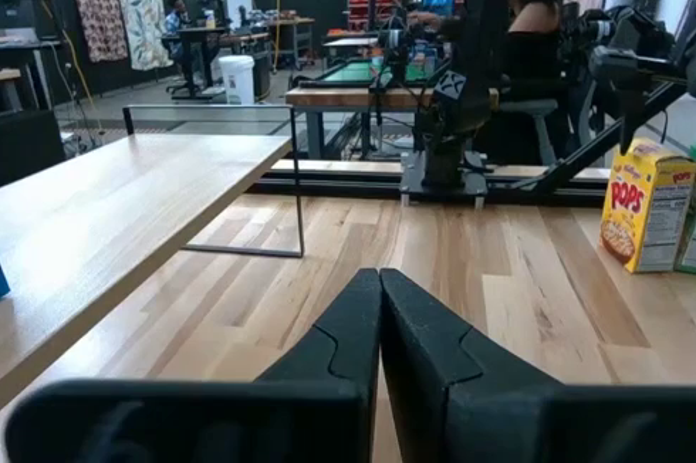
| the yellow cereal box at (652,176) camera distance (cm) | 45.4 |
